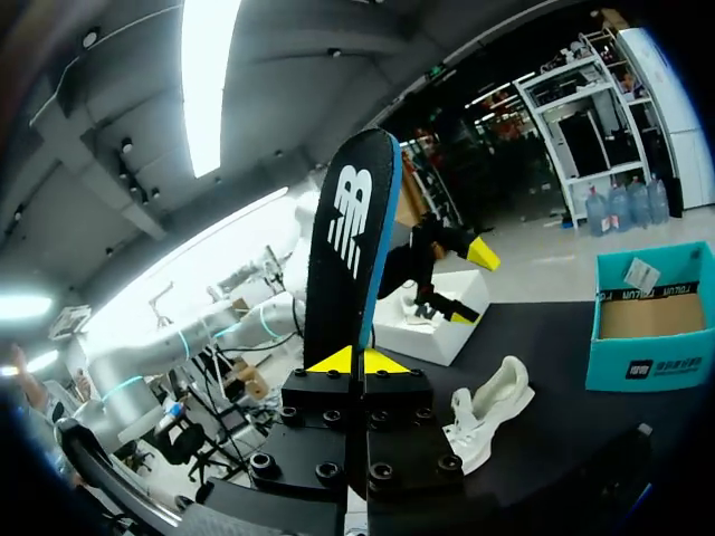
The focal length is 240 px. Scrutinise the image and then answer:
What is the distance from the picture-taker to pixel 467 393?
34.8 cm

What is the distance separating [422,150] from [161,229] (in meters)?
4.786

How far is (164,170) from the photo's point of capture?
244.5 centimetres

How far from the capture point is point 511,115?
240.1 cm

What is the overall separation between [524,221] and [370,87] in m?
3.211

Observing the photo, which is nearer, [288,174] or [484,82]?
[484,82]

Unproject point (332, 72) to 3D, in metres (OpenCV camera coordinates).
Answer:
(-0.398, -2.835, 2.650)

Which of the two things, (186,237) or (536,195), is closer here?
(536,195)

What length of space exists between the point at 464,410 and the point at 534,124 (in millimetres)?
3597

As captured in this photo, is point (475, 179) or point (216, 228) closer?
point (475, 179)

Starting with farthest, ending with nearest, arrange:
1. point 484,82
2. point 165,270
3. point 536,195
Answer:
point 165,270, point 536,195, point 484,82

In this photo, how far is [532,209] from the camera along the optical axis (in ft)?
9.411

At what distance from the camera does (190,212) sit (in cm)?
383.9

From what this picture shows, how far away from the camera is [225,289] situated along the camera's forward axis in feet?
4.477

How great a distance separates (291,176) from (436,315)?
4.982m

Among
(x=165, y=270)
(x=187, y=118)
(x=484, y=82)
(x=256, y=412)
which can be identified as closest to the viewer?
(x=187, y=118)

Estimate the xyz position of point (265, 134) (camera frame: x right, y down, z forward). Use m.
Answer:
(-1.677, -2.301, 3.548)

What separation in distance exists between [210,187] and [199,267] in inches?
64.59

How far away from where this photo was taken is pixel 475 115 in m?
2.865

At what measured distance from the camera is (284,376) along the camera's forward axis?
106.53 inches

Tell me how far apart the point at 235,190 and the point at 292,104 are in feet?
7.294

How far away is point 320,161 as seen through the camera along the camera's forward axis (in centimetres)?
512.3

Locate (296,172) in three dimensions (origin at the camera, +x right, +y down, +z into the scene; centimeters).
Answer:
(-142.6, -206.8, 499.3)
